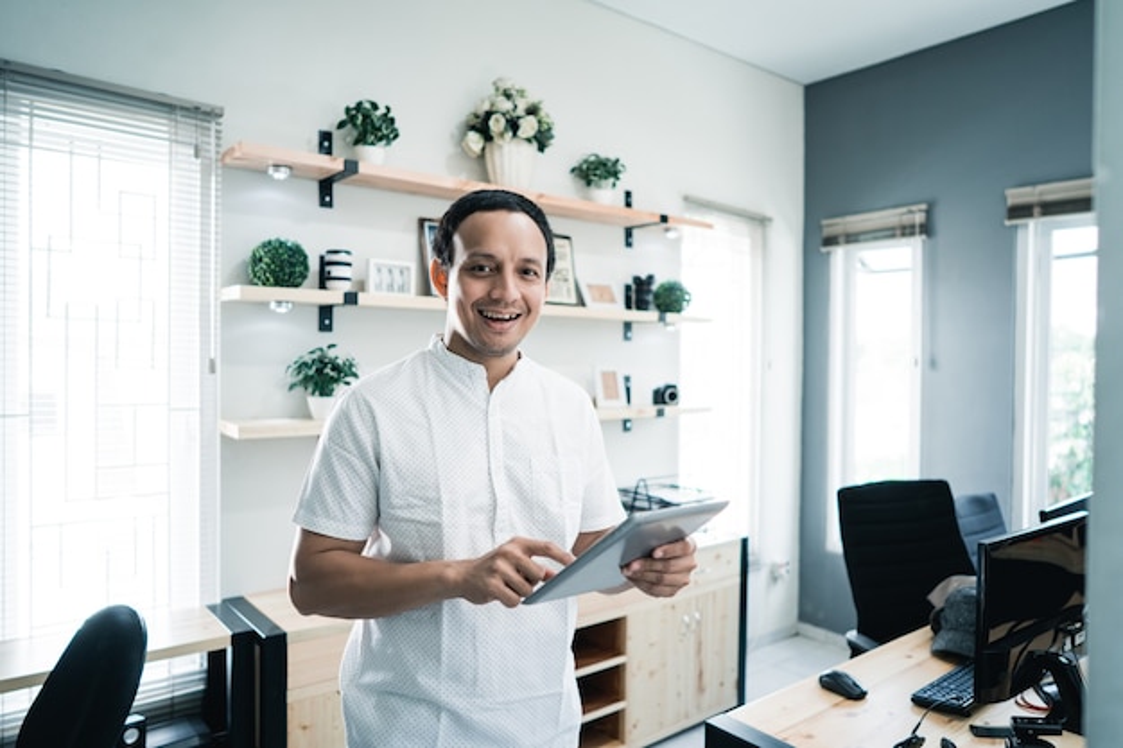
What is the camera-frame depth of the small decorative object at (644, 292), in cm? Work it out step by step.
Opposite edges: (643, 276), (646, 310)
Physical size across the view ≈ 15.5 cm
Apparent size = √((646 − 643)² + (310 − 276)²) = 34 px
Focal length ≈ 810 px
Depth = focal length × physical size / apparent size = 810 × 15.5 / 34 = 369.3 cm
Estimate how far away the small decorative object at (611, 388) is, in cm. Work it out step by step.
Opposite edges: (611, 370), (611, 407)
Physical size across the view ≈ 16.4 cm
Apparent size = 407 − 370 = 37 px
Depth = focal length × physical size / apparent size = 810 × 16.4 / 37 = 359.0 cm
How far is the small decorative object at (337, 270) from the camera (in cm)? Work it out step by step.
Opposite edges: (335, 249), (335, 290)
Physical size across the view ≈ 13.5 cm
Apparent size = 290 − 249 = 41 px
Depth = focal length × physical size / apparent size = 810 × 13.5 / 41 = 266.7 cm
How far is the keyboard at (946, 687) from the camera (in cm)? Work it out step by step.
Opposite edges: (910, 697), (975, 697)
Physical size across the view ≈ 14.3 cm
Apparent size = 975 − 910 = 65 px
Depth = focal length × physical size / apparent size = 810 × 14.3 / 65 = 178.2 cm
